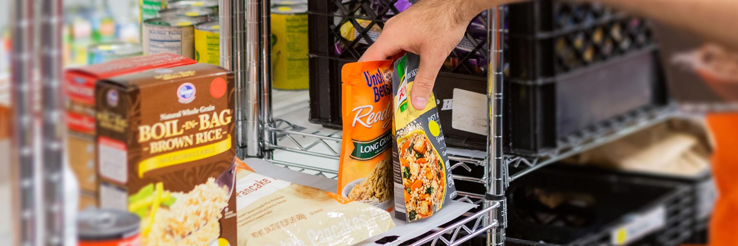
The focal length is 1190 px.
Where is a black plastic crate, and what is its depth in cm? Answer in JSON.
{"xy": [697, 193], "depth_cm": 240.5}
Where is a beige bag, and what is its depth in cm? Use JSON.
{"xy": [657, 149], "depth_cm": 248.6}
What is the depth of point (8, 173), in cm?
217.1
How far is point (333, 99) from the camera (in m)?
3.49
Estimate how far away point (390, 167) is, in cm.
317.8
